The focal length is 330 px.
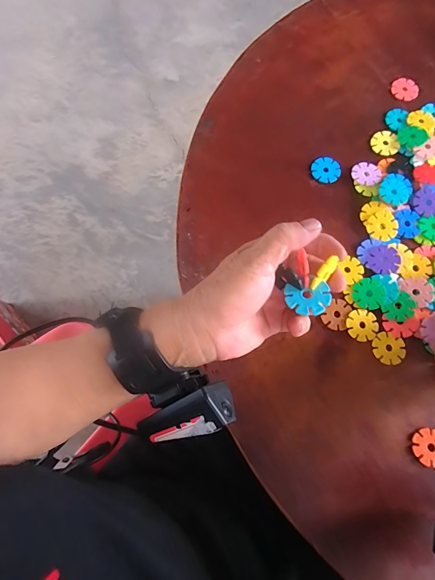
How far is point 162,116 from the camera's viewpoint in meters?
1.018

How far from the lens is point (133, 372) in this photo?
0.221 metres

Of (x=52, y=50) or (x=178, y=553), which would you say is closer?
(x=178, y=553)

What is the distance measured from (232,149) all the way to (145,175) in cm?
65.8

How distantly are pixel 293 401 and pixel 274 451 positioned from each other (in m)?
0.047

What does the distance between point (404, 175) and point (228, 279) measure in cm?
27.8

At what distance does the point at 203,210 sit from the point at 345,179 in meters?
0.162

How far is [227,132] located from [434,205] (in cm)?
24.3

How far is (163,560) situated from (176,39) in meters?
1.347

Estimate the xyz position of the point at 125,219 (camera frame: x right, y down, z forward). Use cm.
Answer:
(-26.1, -20.0, 94.5)

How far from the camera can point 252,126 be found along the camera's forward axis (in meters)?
0.394

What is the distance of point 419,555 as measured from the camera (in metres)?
0.284

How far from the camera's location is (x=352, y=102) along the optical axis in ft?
1.319

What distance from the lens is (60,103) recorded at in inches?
40.37

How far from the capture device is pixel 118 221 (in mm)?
945

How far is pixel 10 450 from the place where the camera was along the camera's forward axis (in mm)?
224

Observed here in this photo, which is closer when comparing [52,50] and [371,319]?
[371,319]

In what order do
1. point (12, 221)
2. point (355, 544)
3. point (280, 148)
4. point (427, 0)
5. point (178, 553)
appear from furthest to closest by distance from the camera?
point (12, 221) > point (427, 0) > point (280, 148) > point (355, 544) > point (178, 553)

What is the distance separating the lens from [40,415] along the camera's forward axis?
223 mm

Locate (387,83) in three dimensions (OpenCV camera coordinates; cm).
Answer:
(20.8, -25.3, 41.0)

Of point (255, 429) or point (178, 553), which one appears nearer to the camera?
point (178, 553)

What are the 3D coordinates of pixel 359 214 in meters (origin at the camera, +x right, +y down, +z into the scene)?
(0.154, -0.082, 0.362)

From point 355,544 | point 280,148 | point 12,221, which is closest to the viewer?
point 355,544
